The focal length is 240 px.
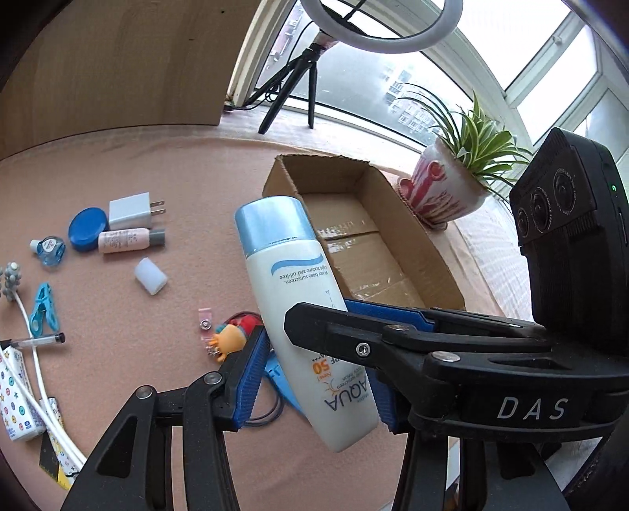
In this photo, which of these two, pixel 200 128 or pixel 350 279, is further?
pixel 200 128

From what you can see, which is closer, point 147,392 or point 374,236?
point 147,392

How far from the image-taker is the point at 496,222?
0.86 metres

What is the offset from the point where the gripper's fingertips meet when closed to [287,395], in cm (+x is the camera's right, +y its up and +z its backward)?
(-2.4, -7.3, -5.2)

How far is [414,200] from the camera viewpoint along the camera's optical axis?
17.45 inches

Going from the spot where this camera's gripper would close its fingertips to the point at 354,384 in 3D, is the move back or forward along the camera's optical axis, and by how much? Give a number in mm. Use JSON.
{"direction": "back", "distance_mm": 33}

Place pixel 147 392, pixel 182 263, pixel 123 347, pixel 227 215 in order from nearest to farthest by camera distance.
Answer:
1. pixel 147 392
2. pixel 123 347
3. pixel 182 263
4. pixel 227 215

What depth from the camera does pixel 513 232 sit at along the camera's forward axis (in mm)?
1009

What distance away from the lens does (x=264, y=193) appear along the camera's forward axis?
0.28 m

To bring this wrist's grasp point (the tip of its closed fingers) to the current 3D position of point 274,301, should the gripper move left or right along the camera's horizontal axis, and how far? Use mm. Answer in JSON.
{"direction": "left", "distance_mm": 18}

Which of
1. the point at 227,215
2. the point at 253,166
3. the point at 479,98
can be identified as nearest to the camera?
the point at 227,215

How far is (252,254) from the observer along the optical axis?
11.0 cm

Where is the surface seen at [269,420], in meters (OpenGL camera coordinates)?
(-0.038, -0.125, -0.167)

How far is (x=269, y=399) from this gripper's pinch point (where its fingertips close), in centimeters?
9.6

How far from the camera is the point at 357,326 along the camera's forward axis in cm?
7.9

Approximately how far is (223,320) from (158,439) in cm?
15.1

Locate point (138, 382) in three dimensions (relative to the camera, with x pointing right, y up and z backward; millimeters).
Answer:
(-139, -90, -135)

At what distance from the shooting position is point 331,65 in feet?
1.38

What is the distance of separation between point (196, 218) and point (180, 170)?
0.285 ft

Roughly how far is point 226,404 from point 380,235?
12.73 inches

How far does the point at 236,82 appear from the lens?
14.30 inches

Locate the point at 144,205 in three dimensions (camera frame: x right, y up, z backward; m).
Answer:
(-0.168, 0.061, -0.188)

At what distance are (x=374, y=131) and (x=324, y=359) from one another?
0.69 meters

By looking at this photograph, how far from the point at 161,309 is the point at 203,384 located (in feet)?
0.46

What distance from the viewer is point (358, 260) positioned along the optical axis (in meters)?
0.30

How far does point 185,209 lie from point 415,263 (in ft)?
0.98

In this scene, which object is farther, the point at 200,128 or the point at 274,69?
the point at 274,69
